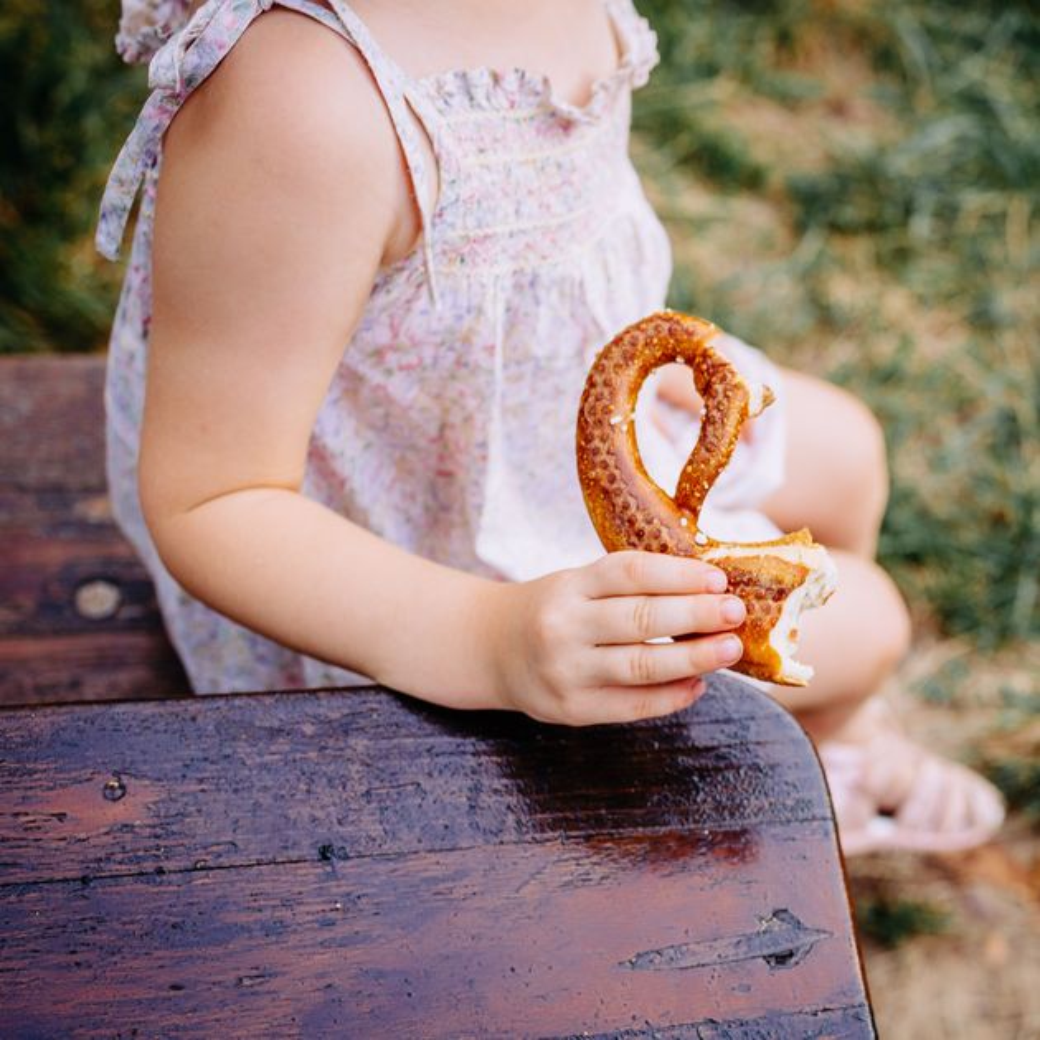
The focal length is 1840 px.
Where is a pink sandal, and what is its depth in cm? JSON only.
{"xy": [907, 798], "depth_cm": 95.5}
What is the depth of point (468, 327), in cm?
62.6
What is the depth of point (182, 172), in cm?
55.7
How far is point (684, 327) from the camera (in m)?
0.541
